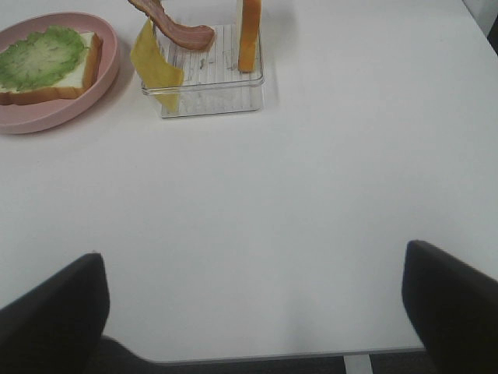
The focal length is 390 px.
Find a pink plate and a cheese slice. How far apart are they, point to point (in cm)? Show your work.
Pink plate: pixel (35, 117), depth ≈ 46.2 cm
Cheese slice: pixel (244, 21), depth ≈ 42.8 cm
Gap in the image plane ≈ 26.6 cm
Depth gap = 46.2 − 42.8 = 3.4 cm
Total distance = √(gap in the image plane² + depth gap²) = √(26.6² + 3.4²) = 26.8 cm
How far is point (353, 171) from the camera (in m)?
0.386
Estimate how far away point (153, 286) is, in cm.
33.5
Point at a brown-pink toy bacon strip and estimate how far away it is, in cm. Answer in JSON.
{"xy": [198, 38], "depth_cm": 51.8}
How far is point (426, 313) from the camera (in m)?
0.107
